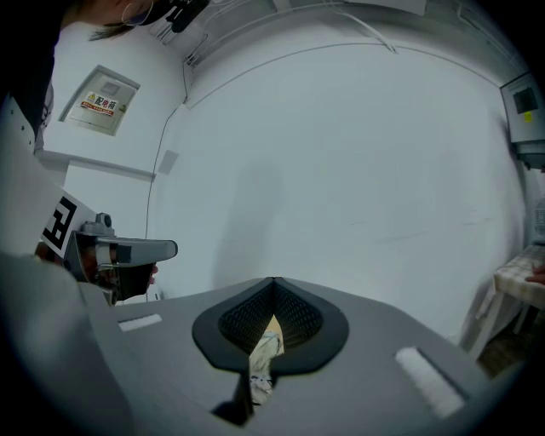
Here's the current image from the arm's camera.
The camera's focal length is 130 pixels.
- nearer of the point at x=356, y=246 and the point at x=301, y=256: the point at x=356, y=246
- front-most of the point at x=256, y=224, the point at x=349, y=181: the point at x=349, y=181
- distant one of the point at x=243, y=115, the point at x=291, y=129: the point at x=243, y=115
